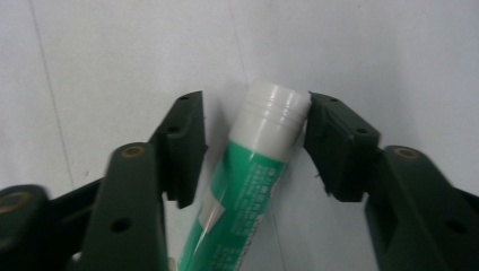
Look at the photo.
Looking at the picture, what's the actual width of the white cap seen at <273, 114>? Approx. 2.3 cm.
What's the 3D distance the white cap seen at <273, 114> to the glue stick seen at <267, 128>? Approx. 0.6 cm.
